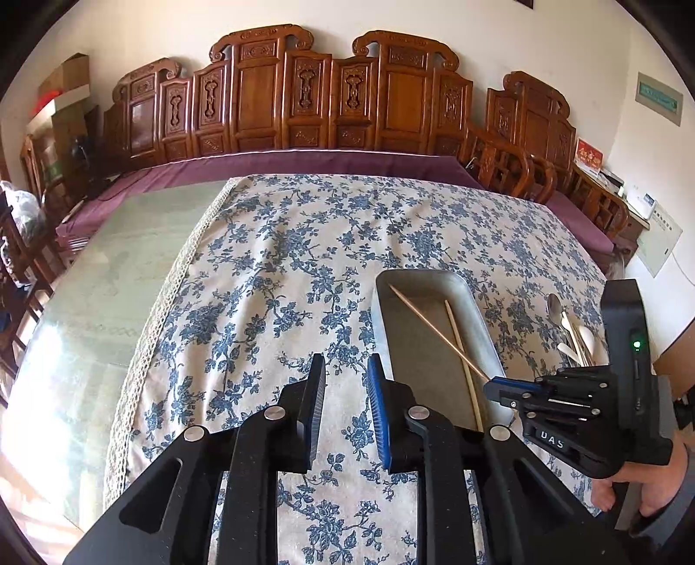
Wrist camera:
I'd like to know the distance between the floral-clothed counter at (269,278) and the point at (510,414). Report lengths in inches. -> The distance is about 14.0 inches.
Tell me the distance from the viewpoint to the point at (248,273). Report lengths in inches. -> Approximately 14.9 inches.
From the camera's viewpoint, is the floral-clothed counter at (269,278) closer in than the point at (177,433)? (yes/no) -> No.
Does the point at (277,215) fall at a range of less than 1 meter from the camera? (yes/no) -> Yes.
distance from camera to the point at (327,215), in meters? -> The depth is 0.497 meters.
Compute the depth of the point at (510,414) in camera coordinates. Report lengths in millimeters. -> The depth is 227 millimeters.
